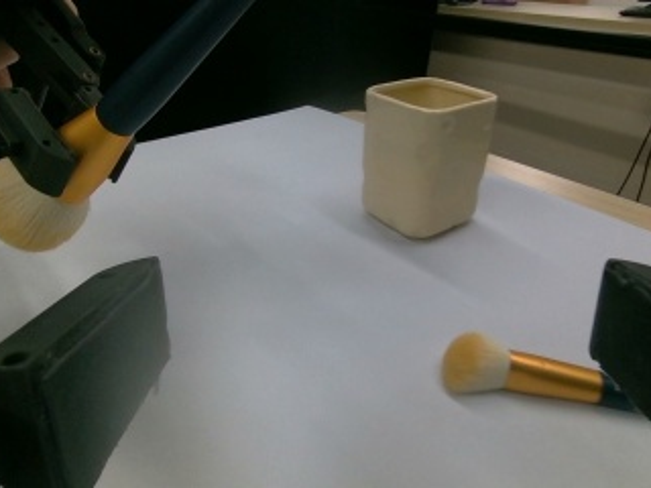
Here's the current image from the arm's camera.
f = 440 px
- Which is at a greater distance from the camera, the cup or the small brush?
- the cup
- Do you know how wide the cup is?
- about 9.3 cm
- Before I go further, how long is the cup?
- about 13.9 cm
